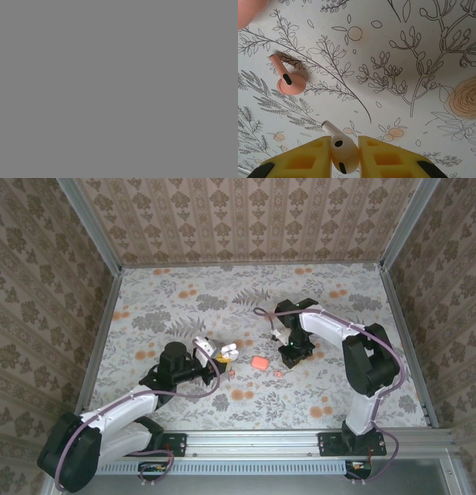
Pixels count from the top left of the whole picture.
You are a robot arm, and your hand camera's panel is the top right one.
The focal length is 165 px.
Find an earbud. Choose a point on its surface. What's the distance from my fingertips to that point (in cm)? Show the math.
Where the fingertips would meet: at (344, 143), depth ≈ 9.3 cm
Earbud: at (341, 148), depth ≈ 8.0 cm
Ahead = object depth − fingertip depth = 8.0 − 9.3 = -1.3 cm
Right of the fingertips ≈ -0.2 cm
Down from the fingertips ≈ -0.3 cm
Total distance = √(ahead² + right² + down²) = √((-1.3)² + (-0.2)² + (-0.3)²) = 1.3 cm
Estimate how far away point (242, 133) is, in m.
0.176
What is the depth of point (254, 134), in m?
0.174
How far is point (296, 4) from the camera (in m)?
0.095
